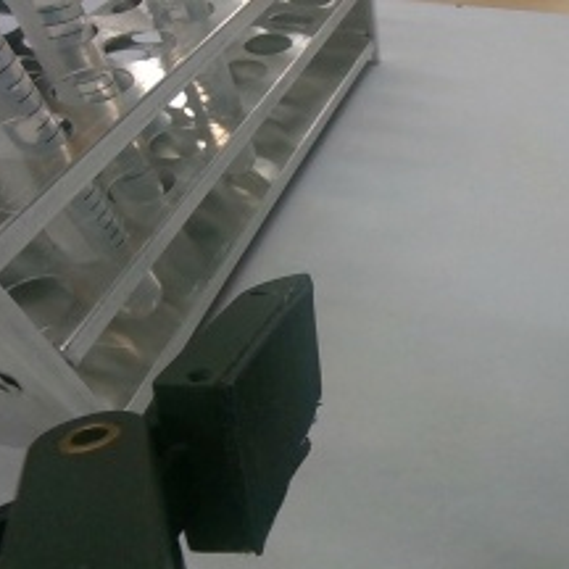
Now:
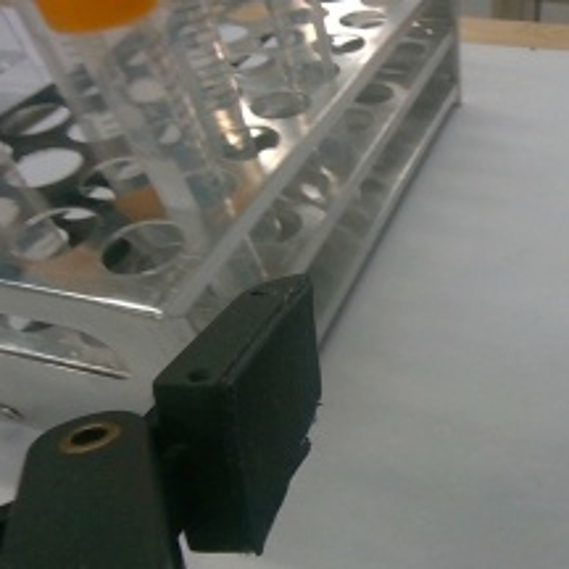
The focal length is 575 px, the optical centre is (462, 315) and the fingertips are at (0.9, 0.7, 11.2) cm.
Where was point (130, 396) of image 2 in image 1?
out of view
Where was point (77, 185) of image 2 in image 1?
out of view
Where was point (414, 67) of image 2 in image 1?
[318, 18]
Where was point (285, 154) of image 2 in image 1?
[140, 96]
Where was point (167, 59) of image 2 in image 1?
out of view
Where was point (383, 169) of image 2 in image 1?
[287, 128]
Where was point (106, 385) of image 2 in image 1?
out of view
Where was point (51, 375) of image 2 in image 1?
out of view
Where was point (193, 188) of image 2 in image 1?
[14, 133]
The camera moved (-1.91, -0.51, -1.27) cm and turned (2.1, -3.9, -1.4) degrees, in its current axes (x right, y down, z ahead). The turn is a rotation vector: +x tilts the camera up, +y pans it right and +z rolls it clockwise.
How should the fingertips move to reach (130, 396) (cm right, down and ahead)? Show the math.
Same point in image 1: out of view, so can't triangulate
Estimated depth ≈ 14.9 cm
Right of the camera = (x - centre x) · depth / focal length = (130 - 462) · 14.9 / 575 = -8.6 cm
Down from the camera = (y - centre y) · depth / focal length = (396 - 315) · 14.9 / 575 = 2.1 cm
From the fingertips = (right, down, depth) - fingertips = (-8.6, 2.1, 14.9) - (0.9, 0.7, 11.2) = (-9.5, 1.4, 3.7) cm
Is that point where the fingertips would close? no
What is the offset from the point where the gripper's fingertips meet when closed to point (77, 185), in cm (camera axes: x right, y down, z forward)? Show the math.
Same point in image 1: out of view, so can't triangulate
Estimated depth ≈ 14.9 cm
Right of the camera = (x - centre x) · depth / focal length = (77 - 462) · 14.9 / 575 = -10.0 cm
Down from the camera = (y - centre y) · depth / focal length = (185 - 315) · 14.9 / 575 = -3.4 cm
From the fingertips = (right, down, depth) - fingertips = (-10.0, -3.4, 14.9) - (0.9, 0.7, 11.2) = (-10.9, -4.1, 3.7) cm
Is that point where the fingertips would close? no
